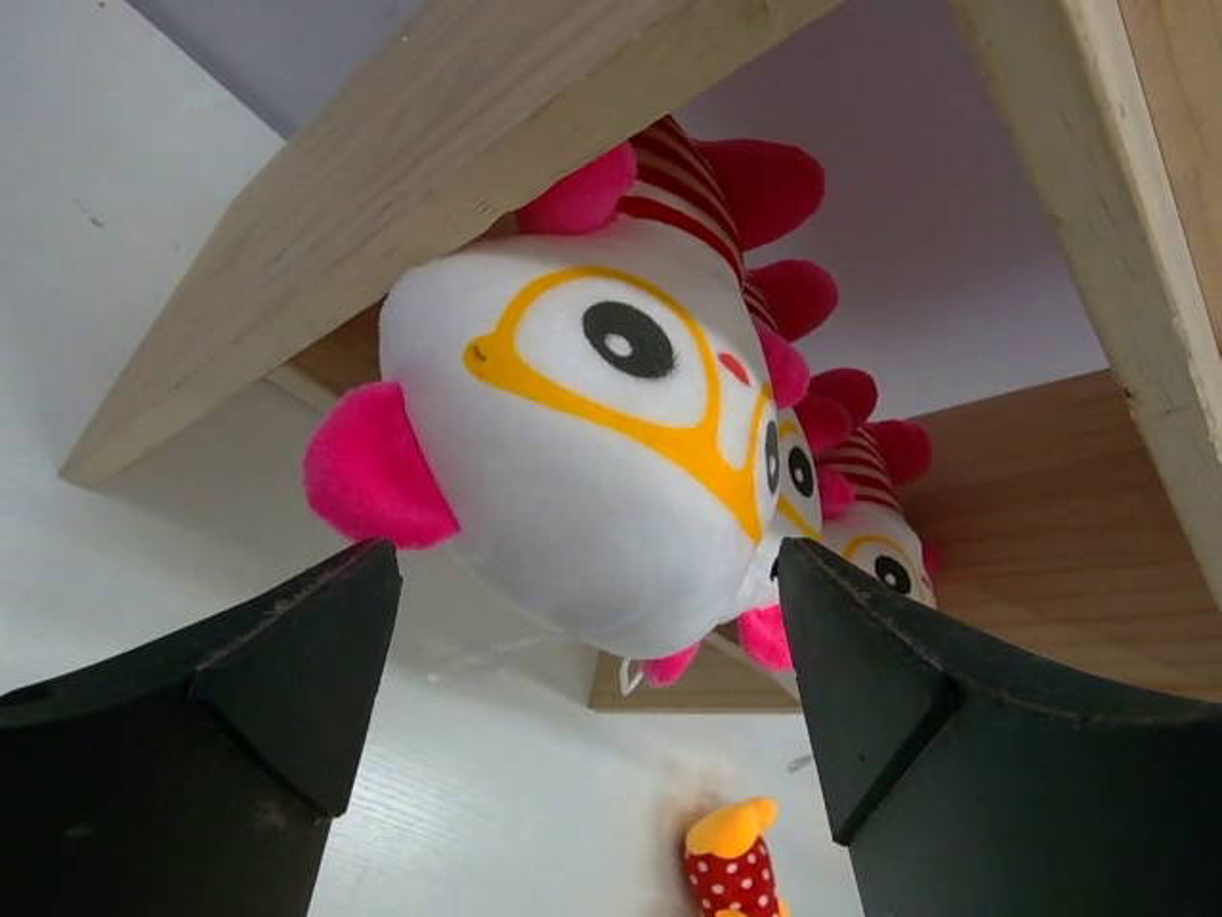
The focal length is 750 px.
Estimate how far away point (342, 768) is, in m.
0.12
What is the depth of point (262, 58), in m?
0.45
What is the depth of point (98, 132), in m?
0.40
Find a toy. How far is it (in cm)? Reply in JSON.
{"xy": [728, 860], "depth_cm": 58.2}
